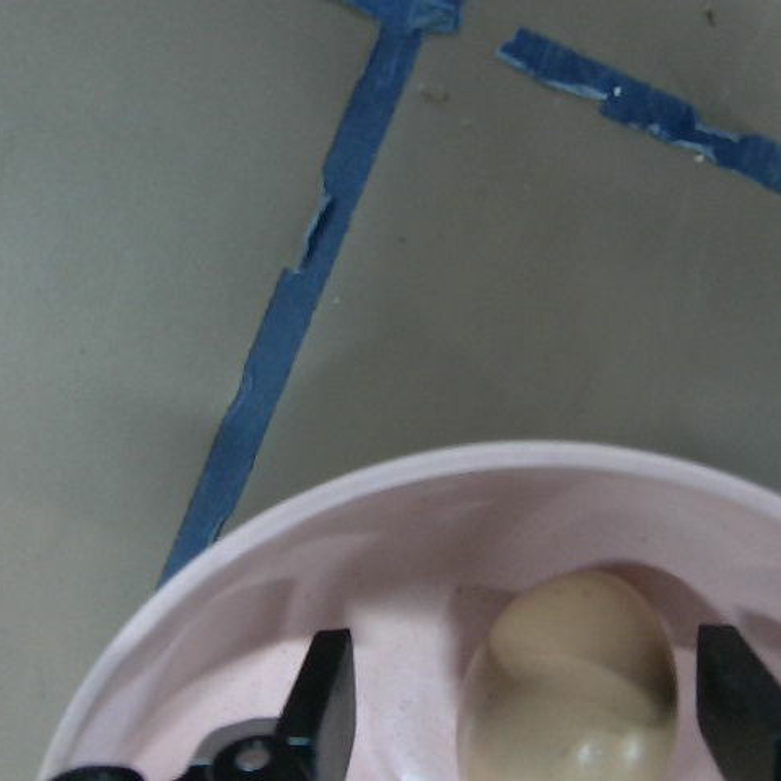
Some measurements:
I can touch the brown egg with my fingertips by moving 0.9 centimetres to the right, 0.2 centimetres down and 0.9 centimetres back.
